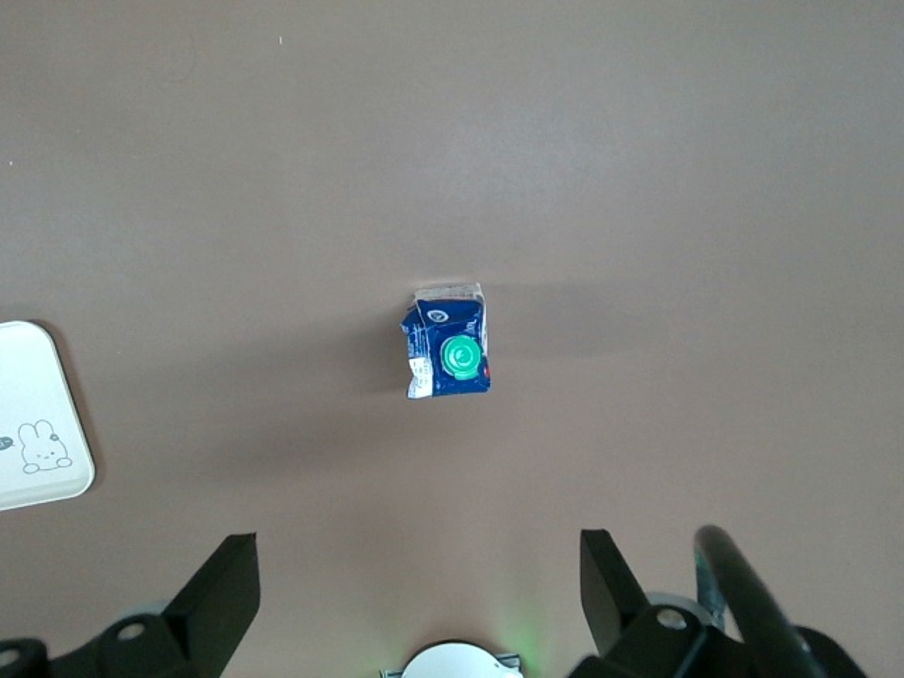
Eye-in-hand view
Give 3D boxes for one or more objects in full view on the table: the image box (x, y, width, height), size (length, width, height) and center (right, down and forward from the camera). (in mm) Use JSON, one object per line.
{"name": "blue milk carton", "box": [401, 284, 89, 114], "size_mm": [76, 69, 208], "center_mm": [-4, -10, 537]}

